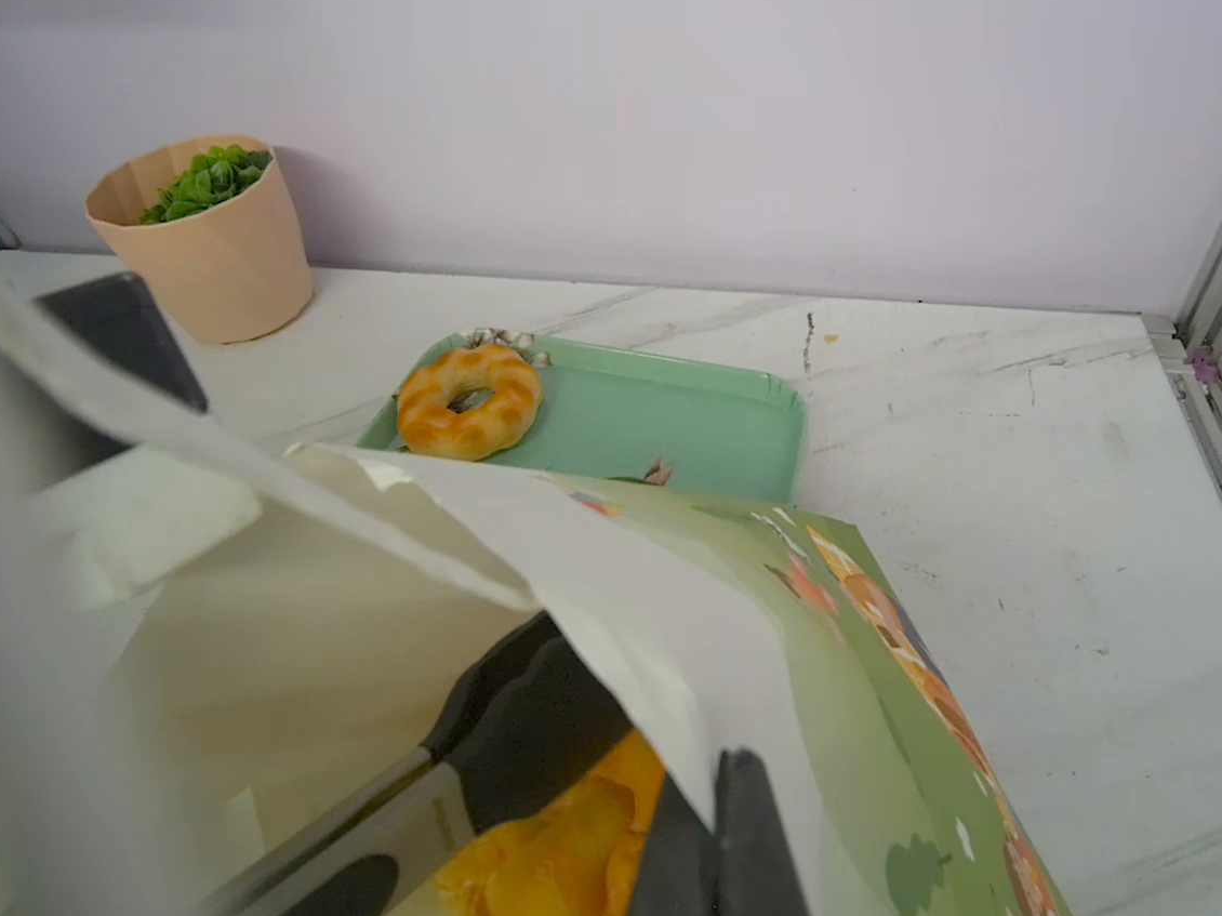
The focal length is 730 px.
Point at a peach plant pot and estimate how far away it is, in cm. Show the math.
Pixel: (210, 256)
Edges: (168, 146), (235, 342)
Size in pixels = sqrt((235 - 168)**2 + (342 - 146)**2) = 207 px
Physical size ~ 16.3 cm
Distance = focal length * physical size / size in pixels = 730 * 16.3 / 207 = 57.5 cm
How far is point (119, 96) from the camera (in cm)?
64.5
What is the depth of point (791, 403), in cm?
53.8
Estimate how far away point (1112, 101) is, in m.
0.533
